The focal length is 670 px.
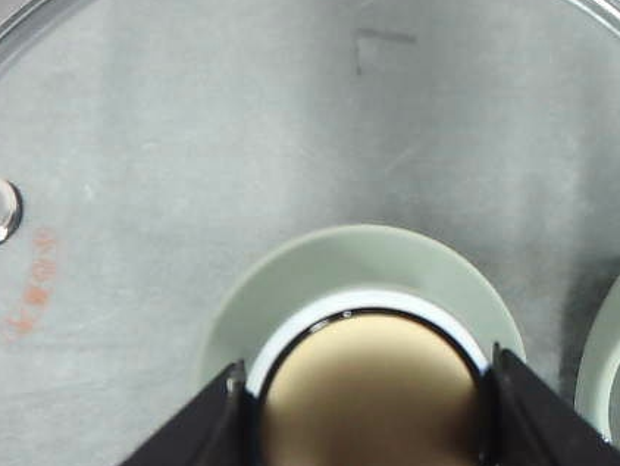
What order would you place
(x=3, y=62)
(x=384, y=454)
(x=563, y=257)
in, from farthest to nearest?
(x=563, y=257), (x=3, y=62), (x=384, y=454)

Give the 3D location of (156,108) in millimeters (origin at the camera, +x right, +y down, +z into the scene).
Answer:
(-81, -67, 365)

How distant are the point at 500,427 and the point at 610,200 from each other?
0.965ft

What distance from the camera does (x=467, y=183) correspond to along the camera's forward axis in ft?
1.164

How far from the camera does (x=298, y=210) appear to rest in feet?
1.177

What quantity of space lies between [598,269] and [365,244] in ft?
0.847

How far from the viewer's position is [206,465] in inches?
3.16

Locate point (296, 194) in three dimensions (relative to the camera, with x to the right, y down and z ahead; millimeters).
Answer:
(-7, -21, 359)

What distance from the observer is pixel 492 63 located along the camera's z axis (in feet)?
1.171

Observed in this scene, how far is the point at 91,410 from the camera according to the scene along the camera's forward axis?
0.358 meters

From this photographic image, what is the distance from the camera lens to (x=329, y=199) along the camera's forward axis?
0.358 m

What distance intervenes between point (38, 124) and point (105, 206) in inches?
2.18

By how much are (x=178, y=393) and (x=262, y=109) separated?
15.5cm

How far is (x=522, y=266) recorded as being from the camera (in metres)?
0.351

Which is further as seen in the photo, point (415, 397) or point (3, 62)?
point (3, 62)

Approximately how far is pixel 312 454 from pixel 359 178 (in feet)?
0.900

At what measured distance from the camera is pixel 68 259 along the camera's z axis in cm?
36.3

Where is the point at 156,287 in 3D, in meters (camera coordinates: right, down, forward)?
(-0.079, 0.028, 0.360)

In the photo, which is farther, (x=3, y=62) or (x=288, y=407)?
(x=3, y=62)

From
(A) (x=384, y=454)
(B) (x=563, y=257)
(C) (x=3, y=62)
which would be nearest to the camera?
(A) (x=384, y=454)

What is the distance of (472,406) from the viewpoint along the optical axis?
9.2cm

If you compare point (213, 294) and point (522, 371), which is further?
point (213, 294)

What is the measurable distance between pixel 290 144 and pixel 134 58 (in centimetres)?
9.4
